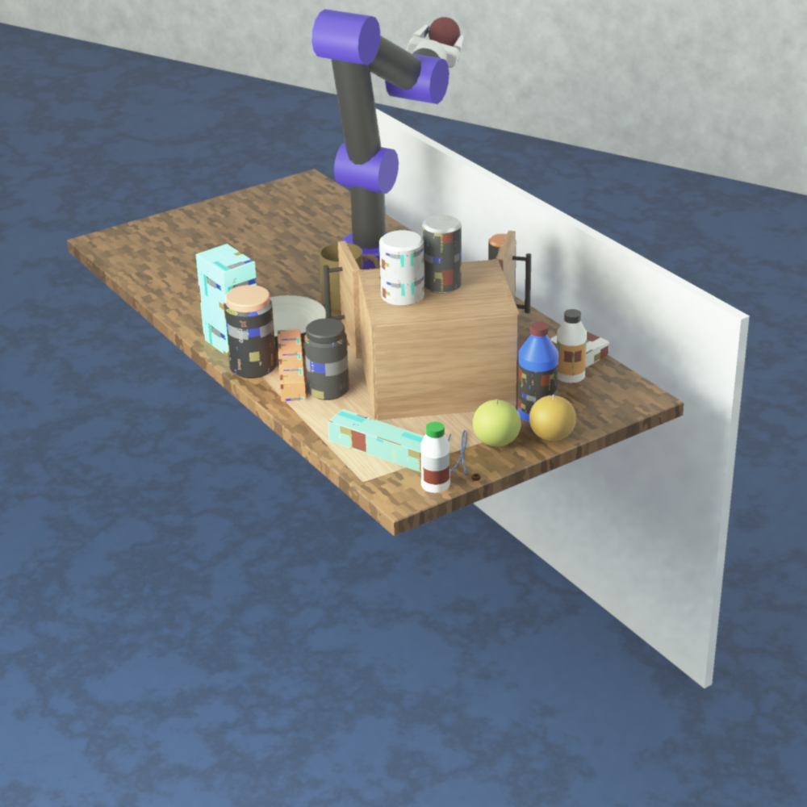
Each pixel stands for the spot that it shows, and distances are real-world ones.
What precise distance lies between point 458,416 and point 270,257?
0.718 meters

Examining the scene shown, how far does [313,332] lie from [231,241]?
0.664 metres

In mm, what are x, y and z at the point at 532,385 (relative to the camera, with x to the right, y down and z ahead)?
(217, -31, 2831)

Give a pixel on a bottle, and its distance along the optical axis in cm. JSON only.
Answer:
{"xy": [537, 369], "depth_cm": 281.2}

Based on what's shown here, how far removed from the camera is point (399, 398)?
9.408ft

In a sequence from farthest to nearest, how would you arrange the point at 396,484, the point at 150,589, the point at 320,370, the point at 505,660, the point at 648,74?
the point at 648,74
the point at 150,589
the point at 505,660
the point at 320,370
the point at 396,484

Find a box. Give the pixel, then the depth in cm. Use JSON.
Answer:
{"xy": [290, 365], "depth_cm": 297.3}

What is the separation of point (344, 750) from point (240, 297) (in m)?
0.904

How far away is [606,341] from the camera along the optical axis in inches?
119.68

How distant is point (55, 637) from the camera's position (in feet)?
11.513

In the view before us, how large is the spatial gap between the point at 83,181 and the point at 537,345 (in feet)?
9.865

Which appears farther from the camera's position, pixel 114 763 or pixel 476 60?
pixel 476 60

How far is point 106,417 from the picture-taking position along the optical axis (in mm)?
4236

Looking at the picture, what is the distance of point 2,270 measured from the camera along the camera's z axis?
4.935 meters

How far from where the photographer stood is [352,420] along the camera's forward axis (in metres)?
2.810

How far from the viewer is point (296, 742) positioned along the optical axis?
3226 millimetres

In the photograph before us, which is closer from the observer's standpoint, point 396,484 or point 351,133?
point 396,484

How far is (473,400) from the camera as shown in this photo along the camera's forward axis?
289.0cm

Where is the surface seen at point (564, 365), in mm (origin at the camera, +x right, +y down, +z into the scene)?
(285, -66, 2964)
